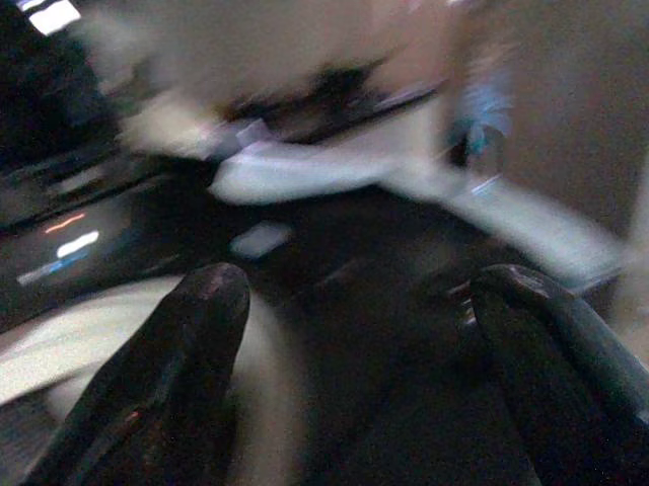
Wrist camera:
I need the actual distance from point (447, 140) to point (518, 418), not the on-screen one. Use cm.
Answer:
90.5 cm
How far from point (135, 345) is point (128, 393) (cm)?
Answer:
0.9 cm
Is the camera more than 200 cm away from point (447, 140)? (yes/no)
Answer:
no
